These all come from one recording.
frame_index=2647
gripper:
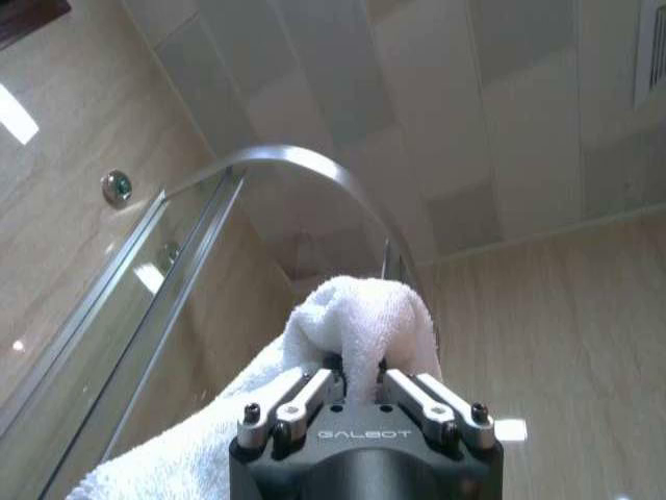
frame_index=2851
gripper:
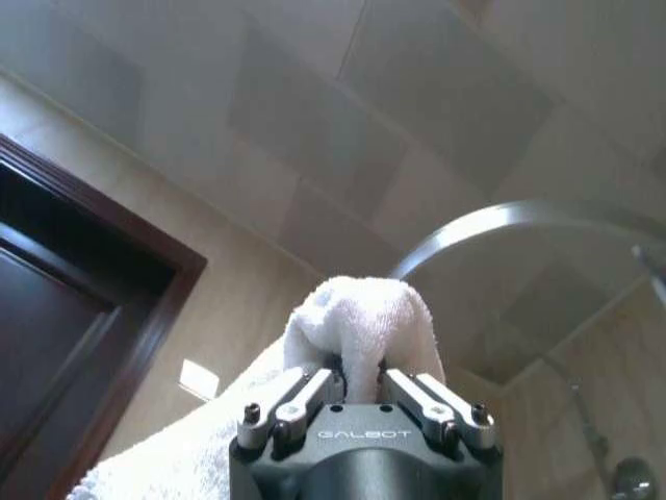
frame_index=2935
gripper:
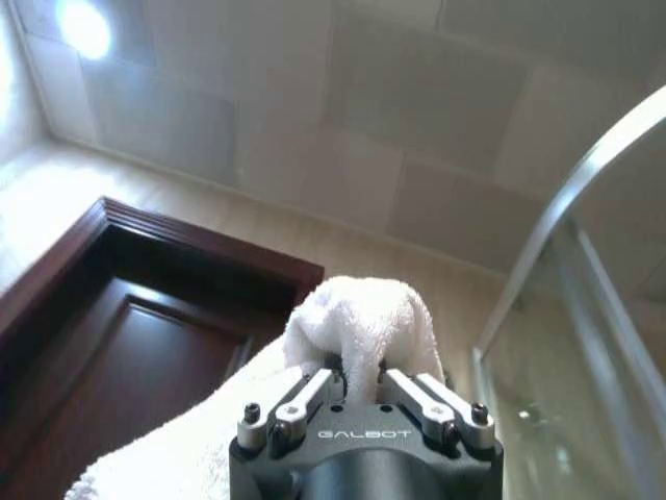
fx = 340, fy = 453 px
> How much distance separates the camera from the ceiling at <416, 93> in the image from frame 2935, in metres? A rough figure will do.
Approx. 1.02 m
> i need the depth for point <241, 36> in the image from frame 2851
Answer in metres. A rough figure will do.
Approx. 1.02 m
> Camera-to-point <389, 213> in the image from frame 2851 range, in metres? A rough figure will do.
Approx. 1.20 m
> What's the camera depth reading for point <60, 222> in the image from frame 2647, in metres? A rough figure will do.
Approx. 1.09 m
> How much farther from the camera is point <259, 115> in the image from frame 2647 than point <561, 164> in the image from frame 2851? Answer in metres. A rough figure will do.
0.40 m
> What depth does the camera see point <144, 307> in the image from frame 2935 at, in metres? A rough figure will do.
Approx. 1.06 m
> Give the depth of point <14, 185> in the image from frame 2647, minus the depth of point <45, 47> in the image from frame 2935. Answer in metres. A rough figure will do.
-0.17 m
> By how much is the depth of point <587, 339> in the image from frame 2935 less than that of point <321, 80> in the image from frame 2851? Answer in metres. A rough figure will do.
0.44 m
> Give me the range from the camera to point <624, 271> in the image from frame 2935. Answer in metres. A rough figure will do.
Approx. 1.10 m
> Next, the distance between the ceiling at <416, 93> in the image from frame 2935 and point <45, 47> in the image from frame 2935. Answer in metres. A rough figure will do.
Approx. 1.30 m
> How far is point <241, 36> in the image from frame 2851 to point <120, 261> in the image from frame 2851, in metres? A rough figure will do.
Approx. 0.68 m
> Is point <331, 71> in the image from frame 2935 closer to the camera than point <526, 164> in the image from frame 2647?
Yep
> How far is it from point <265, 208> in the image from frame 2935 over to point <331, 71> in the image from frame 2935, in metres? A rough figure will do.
Approx. 0.45 m
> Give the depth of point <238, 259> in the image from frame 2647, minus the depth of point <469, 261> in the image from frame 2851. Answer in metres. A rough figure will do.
0.46 m
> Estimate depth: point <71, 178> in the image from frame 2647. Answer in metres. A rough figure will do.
Approx. 1.14 m
